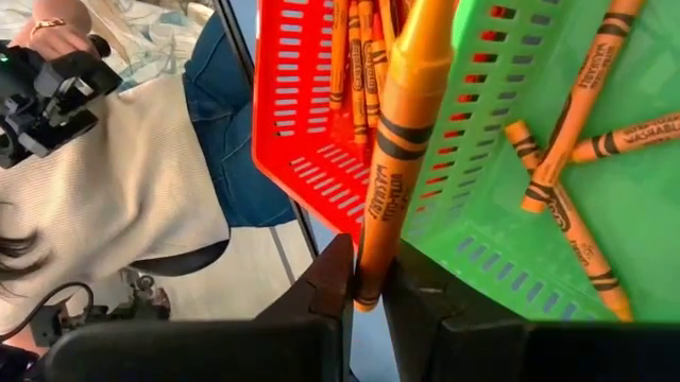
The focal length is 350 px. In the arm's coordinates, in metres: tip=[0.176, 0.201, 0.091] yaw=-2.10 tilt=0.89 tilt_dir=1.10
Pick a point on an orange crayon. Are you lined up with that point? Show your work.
Orange crayon: pixel (626, 136)
Where the gripper would land if it went straight down: (506, 184)
Error right in the image: about 0.039 m
Error up in the image: about 0.031 m
Image right, in the arm's axes = (cos(yaw), sin(yaw)) = (cos(-2.10), sin(-2.10)) = (-0.505, -0.863)
Image up, in the arm's axes = (-sin(yaw), cos(yaw)) = (0.863, -0.505)
Move = error right * image right + error up * image up = 0.039 * (-0.505, -0.863) + 0.031 * (0.863, -0.505) = (0.007, -0.049) m
New position = tip + move = (0.176, 0.201) + (0.007, -0.049) = (0.183, 0.152) m
Length of the move = sqrt(0.007^2 + (-0.049)^2) = 0.049 m
Lined up (within 0.02 m)? 0.049 >= 0.02, so no
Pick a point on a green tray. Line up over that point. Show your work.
Green tray: pixel (499, 227)
Where the gripper would land if it went straight down: (506, 184)
Error right in the image: about 0.001 m
Error up in the image: about -0.022 m
Image right, in the arm's axes = (cos(yaw), sin(yaw)) = (cos(-2.10), sin(-2.10)) = (-0.505, -0.863)
Image up, in the arm's axes = (-sin(yaw), cos(yaw)) = (0.863, -0.505)
Move = error right * image right + error up * image up = 0.001 * (-0.505, -0.863) + (-0.022) * (0.863, -0.505) = (-0.019, 0.010) m
New position = tip + move = (0.176, 0.201) + (-0.019, 0.010) = (0.157, 0.211) m
Length of the move = sqrt((-0.019)^2 + 0.010^2) = 0.021 m
Lined up before the move (within 0.02 m)? 0.021 >= 0.02, so no
